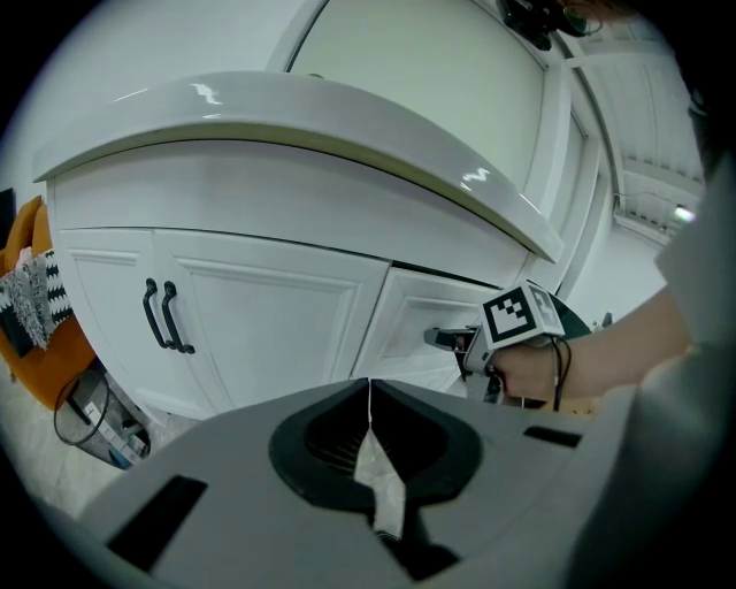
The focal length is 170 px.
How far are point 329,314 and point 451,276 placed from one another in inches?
7.67

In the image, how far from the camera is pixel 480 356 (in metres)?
0.185

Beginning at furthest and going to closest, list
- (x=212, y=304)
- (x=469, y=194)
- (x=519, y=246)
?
(x=519, y=246)
(x=212, y=304)
(x=469, y=194)

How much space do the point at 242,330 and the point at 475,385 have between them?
1.070 feet

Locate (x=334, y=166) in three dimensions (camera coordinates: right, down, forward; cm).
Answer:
(-3.3, -12.4, 14.3)

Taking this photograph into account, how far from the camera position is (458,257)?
236 millimetres

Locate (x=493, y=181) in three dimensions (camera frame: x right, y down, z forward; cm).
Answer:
(14.1, -12.7, 14.8)

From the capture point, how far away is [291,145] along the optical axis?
0.406 ft

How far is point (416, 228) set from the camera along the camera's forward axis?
0.652 ft

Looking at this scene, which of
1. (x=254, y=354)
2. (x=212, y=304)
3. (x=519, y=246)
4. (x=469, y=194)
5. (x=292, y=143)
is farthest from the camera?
(x=519, y=246)

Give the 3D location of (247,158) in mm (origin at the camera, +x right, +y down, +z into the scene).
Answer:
(-111, -127, 117)

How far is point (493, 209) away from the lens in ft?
0.551

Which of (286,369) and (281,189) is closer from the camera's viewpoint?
(281,189)

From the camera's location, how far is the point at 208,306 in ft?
0.585

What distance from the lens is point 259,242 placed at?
0.162 metres

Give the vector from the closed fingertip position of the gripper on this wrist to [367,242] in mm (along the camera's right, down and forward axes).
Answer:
(-9, -114, 84)

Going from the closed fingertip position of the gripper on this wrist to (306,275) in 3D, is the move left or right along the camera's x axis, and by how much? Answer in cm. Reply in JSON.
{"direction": "left", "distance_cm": 8.0}

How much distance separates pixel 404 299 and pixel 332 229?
0.139 m

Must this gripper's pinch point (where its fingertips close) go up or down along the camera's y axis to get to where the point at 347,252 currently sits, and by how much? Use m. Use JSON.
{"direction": "up", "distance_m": 0.103}

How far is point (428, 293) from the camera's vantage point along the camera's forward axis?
0.255 metres

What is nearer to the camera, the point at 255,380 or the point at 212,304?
the point at 212,304

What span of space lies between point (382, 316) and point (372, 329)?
2.7 cm

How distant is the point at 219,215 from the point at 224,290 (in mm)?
88

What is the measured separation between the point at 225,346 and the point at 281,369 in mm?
97

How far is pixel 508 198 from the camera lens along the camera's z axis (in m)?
0.163

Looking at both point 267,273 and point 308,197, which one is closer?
point 308,197

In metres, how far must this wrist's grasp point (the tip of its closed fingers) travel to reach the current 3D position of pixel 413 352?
0.239
